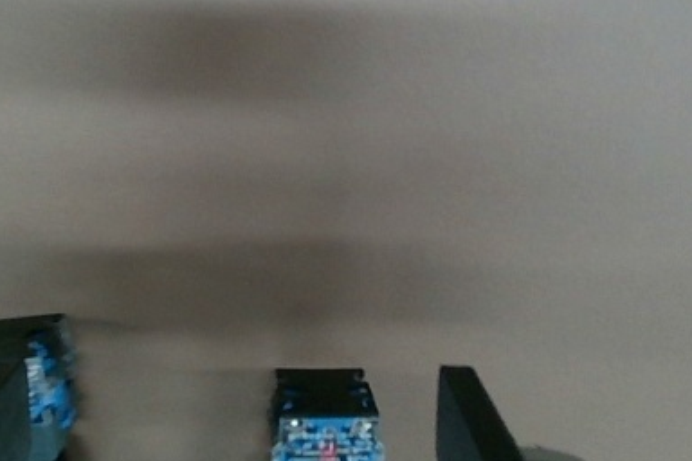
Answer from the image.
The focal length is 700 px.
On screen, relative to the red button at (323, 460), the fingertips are higher.
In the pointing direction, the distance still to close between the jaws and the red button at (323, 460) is 56 millimeters.
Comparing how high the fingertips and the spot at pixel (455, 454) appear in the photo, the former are higher.
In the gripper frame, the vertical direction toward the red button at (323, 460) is down.
